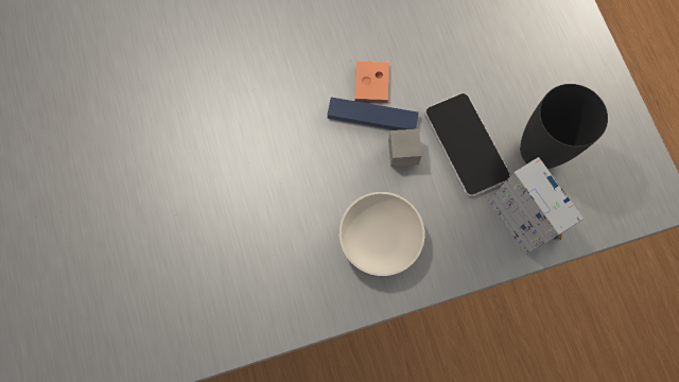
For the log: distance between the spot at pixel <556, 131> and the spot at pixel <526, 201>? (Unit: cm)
19.3

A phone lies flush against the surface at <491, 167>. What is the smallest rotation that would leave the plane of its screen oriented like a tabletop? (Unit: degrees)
0

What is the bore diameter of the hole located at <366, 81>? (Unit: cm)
1.5

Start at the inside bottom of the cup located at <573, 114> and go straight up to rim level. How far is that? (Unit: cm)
13.7

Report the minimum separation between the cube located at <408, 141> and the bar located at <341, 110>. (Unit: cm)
0.8

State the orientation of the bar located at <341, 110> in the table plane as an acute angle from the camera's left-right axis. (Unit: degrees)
11

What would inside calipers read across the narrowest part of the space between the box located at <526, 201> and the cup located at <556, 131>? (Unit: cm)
3.3

